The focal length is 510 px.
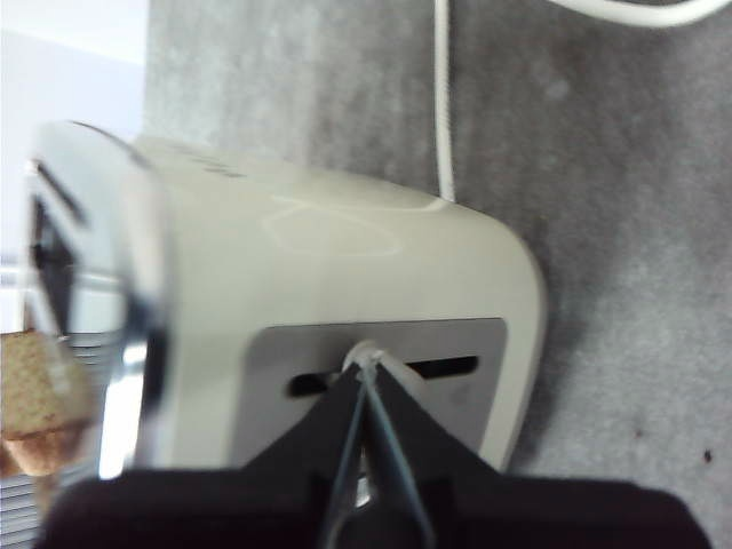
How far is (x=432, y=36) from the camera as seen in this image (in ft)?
0.966

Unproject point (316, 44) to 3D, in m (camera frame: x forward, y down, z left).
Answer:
(0.393, -0.174, 0.045)

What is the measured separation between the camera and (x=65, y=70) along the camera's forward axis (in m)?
1.198

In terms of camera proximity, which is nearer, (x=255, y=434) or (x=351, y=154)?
(x=255, y=434)

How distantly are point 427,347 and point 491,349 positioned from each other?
3.2 cm

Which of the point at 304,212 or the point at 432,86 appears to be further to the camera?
the point at 432,86

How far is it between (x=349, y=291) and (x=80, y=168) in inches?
3.63

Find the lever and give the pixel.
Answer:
[366, 353]

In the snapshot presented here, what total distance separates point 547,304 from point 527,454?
7.1 centimetres

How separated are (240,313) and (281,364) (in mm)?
19

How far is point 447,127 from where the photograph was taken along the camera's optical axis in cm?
28.3

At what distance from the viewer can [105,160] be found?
0.490 feet

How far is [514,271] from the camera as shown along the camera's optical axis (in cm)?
20.4

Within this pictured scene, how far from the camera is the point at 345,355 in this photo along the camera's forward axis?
0.494 feet

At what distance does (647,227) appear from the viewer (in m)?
0.201

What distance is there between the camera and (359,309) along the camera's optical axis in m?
0.153

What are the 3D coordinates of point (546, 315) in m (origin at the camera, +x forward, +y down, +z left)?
(0.213, 0.017, -0.070)

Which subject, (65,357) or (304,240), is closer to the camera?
(304,240)
